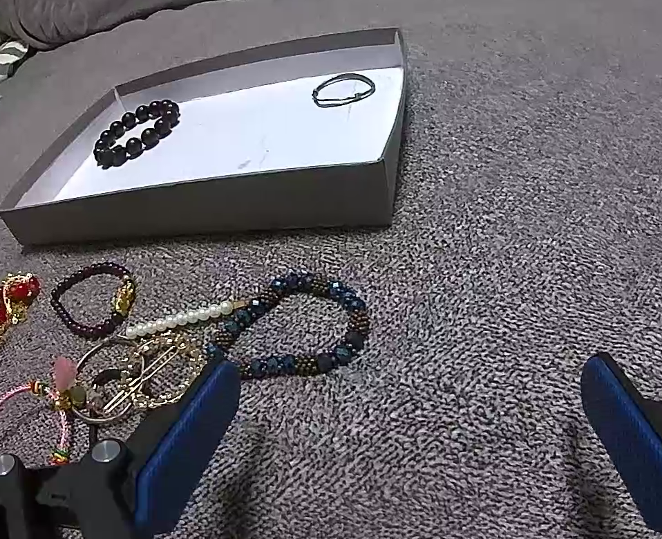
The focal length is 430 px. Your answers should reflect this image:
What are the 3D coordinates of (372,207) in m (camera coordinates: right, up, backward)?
(0.019, 0.028, -0.192)

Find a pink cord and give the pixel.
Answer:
[17,412]

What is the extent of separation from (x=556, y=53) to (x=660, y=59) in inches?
4.46

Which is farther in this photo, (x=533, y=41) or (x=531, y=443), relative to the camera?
(x=533, y=41)

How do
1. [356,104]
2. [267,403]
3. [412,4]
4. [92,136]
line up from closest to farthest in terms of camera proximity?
[267,403] < [356,104] < [92,136] < [412,4]

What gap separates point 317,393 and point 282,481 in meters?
0.04

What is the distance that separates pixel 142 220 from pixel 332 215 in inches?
4.32

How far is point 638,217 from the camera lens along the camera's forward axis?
16.5 cm

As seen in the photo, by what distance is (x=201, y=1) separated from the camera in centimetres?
67.0

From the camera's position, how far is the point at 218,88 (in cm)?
35.4

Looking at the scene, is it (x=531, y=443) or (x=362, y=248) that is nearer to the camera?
(x=531, y=443)

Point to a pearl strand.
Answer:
(183, 319)

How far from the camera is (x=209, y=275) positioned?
0.20 meters

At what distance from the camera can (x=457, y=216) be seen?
193mm

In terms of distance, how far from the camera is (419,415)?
134 mm

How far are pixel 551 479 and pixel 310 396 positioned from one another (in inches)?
3.44

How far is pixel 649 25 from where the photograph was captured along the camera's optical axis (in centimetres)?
33.2

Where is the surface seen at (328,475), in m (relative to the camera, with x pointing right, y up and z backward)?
(-0.003, -0.067, -0.127)

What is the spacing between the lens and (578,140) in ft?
0.70
